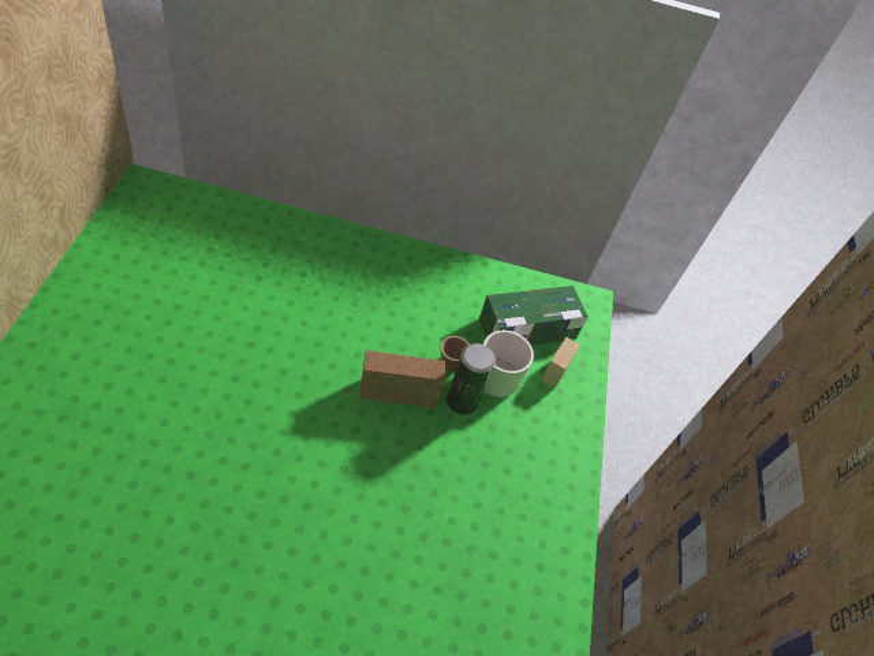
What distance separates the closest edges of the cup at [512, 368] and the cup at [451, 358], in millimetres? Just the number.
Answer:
15
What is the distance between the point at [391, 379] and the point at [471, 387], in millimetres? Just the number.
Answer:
125
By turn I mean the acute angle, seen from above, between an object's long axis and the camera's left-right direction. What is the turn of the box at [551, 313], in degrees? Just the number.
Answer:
16
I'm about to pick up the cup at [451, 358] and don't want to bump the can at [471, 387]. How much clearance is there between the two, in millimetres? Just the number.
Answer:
27
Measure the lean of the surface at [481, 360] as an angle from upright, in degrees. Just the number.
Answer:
90
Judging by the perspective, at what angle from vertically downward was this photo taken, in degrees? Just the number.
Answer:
38
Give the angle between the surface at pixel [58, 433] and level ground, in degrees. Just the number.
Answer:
0
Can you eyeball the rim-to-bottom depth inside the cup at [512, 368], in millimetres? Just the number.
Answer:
71
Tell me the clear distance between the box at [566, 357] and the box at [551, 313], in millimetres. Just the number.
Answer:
30
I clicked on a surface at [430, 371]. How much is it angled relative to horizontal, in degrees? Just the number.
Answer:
1
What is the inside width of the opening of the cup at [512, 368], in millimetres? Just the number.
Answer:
77
